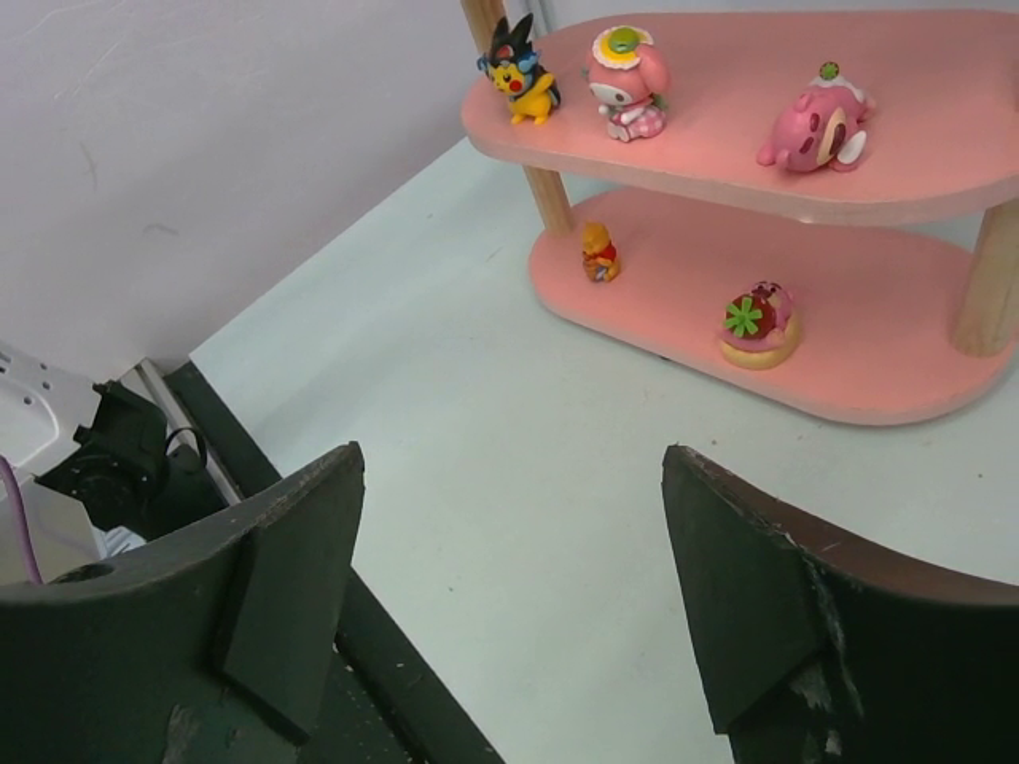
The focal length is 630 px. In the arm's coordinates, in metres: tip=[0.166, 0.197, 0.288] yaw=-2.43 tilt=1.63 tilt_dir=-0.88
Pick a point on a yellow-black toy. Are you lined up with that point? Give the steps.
Yellow-black toy: at (511, 64)
Where the gripper would land if it went straight down: (677, 737)
Offset right in the picture ≈ -0.011 m
Offset up in the picture ≈ 0.321 m
Picture right, in the arm's axes = (cos(yaw), sin(yaw)) = (cos(-2.43), sin(-2.43)) = (-0.757, -0.653)
Picture up, in the arm's axes = (-sin(yaw), cos(yaw)) = (0.653, -0.757)
Move = offset right × picture right + offset up × picture up = -0.011 × (-0.757, -0.653) + 0.321 × (0.653, -0.757) = (0.218, -0.236) m
Goal = tip + move = (0.166, 0.197) + (0.218, -0.236) = (0.384, -0.039) m
Distance to move = √(0.218² + (-0.236)²) = 0.321 m
Lined up (within 0.02 m)? 0.321 ≥ 0.02, so no
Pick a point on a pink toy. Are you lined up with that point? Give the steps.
Pink toy: at (628, 72)
Where the gripper would land if it went straight down: (677, 737)
Offset right in the picture ≈ 0.055 m (as if seen from straight overhead; perspective puts the point's pixel left of the landing spot)
Offset up in the picture ≈ 0.263 m
Picture right, in the arm's axes = (cos(yaw), sin(yaw)) = (cos(-2.43), sin(-2.43)) = (-0.757, -0.653)
Picture up, in the arm's axes = (-sin(yaw), cos(yaw)) = (0.653, -0.757)
Move = offset right × picture right + offset up × picture up = 0.055 × (-0.757, -0.653) + 0.263 × (0.653, -0.757) = (0.130, -0.235) m
Goal = tip + move = (0.166, 0.197) + (0.130, -0.235) = (0.296, -0.038) m
Distance to move = √(0.130² + (-0.235)²) = 0.269 m
Lined up (within 0.02 m)? 0.269 ≥ 0.02, so no
